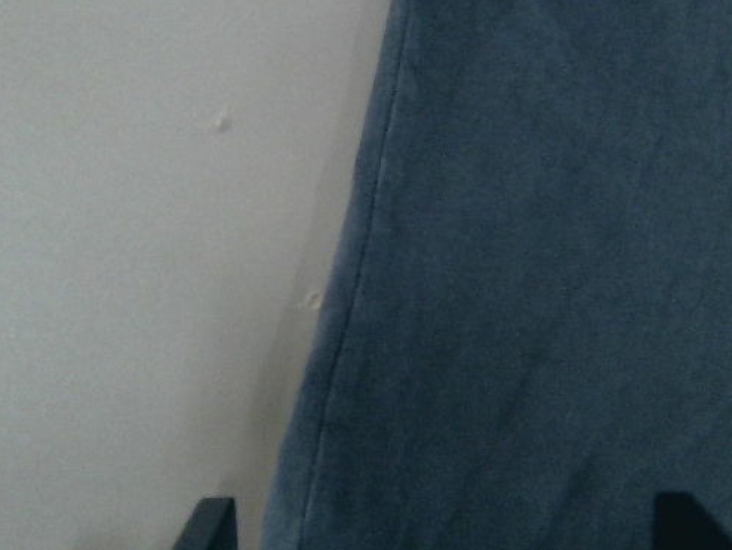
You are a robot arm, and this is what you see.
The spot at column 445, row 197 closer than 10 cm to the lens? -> no
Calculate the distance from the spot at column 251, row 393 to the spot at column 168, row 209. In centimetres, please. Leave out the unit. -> 5.2
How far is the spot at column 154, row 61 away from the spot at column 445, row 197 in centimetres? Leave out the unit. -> 8.9
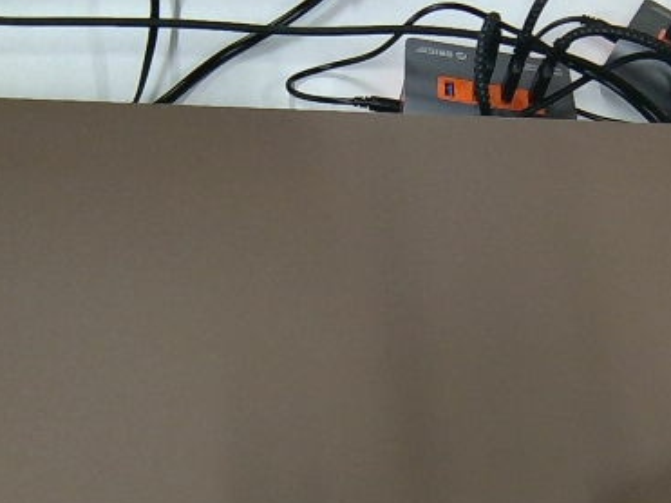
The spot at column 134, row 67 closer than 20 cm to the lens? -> no
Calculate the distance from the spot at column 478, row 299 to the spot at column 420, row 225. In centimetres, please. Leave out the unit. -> 4.1
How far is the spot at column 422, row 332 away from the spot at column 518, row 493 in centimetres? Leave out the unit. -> 7.2
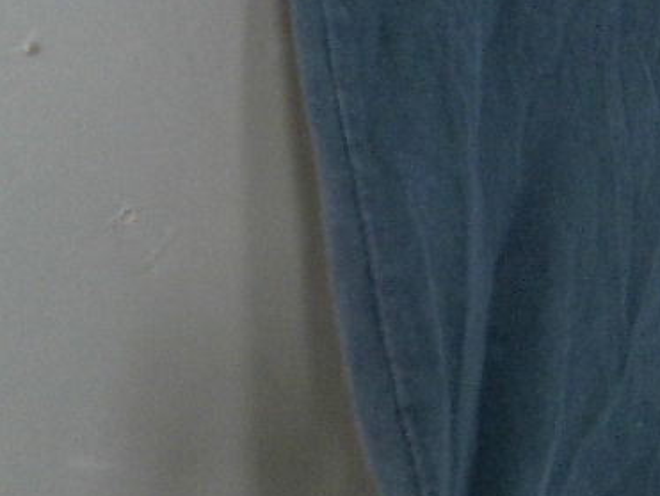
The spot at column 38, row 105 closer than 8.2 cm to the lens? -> no
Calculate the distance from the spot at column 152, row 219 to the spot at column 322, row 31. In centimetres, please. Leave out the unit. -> 5.8
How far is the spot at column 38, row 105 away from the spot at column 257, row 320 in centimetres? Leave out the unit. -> 6.7
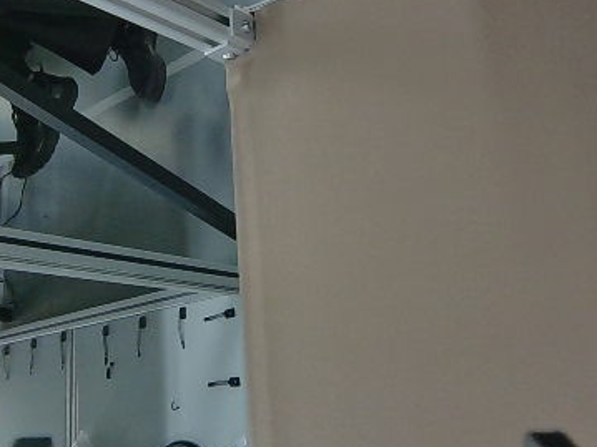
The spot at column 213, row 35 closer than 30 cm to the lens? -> no
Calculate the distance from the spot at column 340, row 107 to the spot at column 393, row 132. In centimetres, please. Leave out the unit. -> 6.0
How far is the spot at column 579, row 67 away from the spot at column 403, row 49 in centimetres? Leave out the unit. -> 13.6
